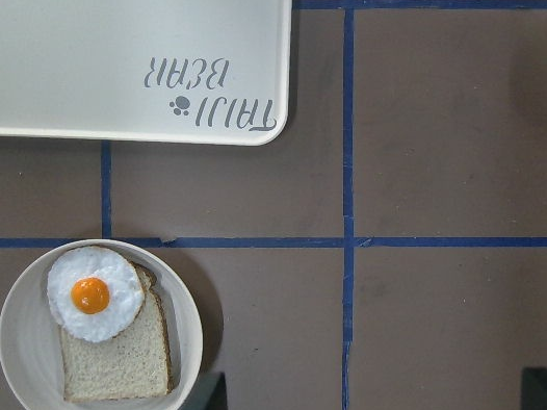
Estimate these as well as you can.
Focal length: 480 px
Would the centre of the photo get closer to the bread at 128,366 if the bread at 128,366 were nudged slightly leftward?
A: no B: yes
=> A: no
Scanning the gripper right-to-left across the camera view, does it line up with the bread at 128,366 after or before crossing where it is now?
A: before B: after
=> B: after
